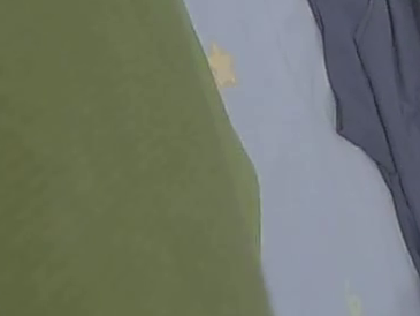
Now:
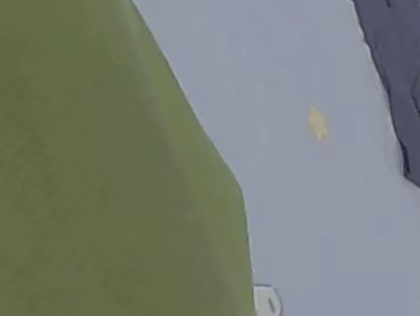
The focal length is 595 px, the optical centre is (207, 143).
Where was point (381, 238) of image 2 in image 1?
[300, 205]
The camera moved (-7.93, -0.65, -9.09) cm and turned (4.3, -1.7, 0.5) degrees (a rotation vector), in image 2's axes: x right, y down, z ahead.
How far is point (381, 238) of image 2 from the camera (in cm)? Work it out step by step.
Same point in image 1: (300, 205)
Lens distortion: too large to triangulate
Depth ≈ 56.7 cm
